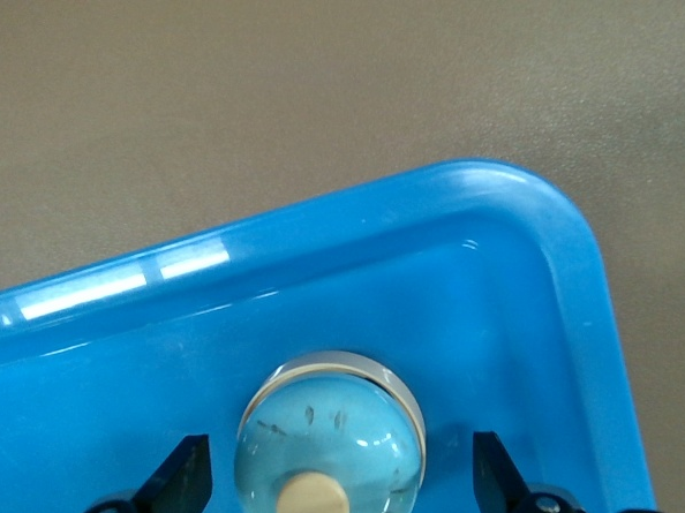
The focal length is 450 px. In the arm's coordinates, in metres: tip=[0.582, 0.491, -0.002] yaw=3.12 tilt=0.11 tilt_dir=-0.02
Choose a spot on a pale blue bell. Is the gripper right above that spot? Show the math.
Pale blue bell: pixel (331, 446)
Where the gripper would land: (341, 440)
Gap right in the image ≈ 0.004 m
Gap up in the image ≈ 0.018 m
Image right, in the arm's axes = (cos(yaw), sin(yaw)) = (cos(3.12), sin(3.12)) = (-1.000, 0.022)
Image up, in the arm's axes = (-sin(yaw), cos(yaw)) = (-0.022, -1.000)
Move = gap right * image right + gap up * image up = 0.004 * (-1.000, 0.022) + 0.018 * (-0.022, -1.000) = (-0.004, -0.018) m
Target = tip + move = (0.582, 0.491) + (-0.004, -0.018) = (0.578, 0.473) m
Distance to move = sqrt((-0.004)^2 + (-0.018)^2) = 0.018 m
Lined up (within 0.02 m)? 0.018 < 0.02, so yes
